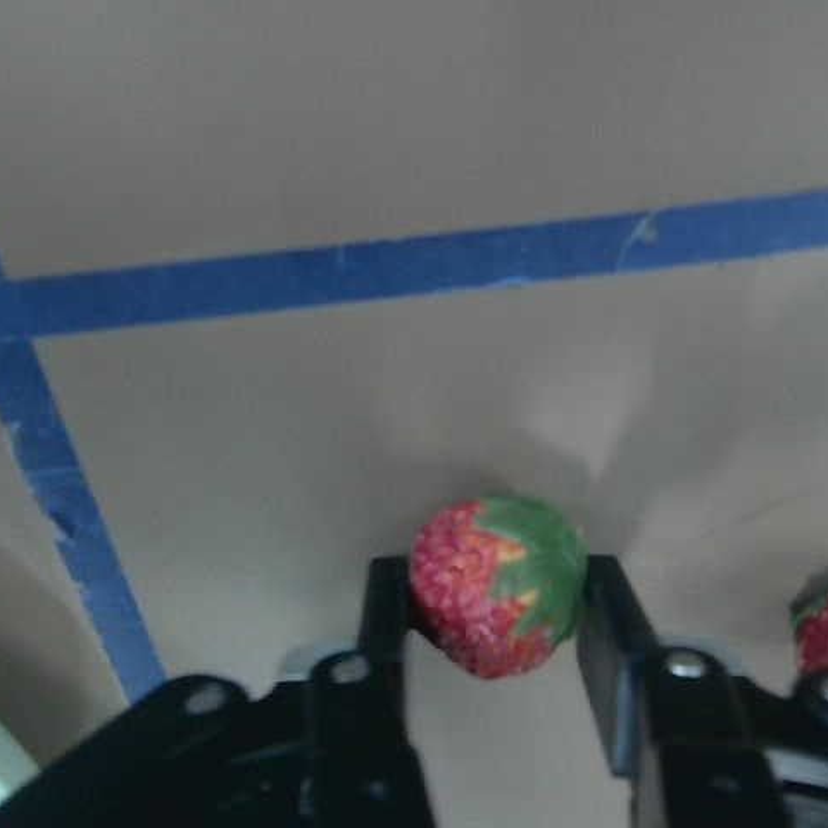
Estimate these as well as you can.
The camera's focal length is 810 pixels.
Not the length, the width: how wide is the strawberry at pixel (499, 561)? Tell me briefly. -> Somewhere near 30 millimetres.
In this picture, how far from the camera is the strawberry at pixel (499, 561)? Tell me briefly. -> 134 millimetres.
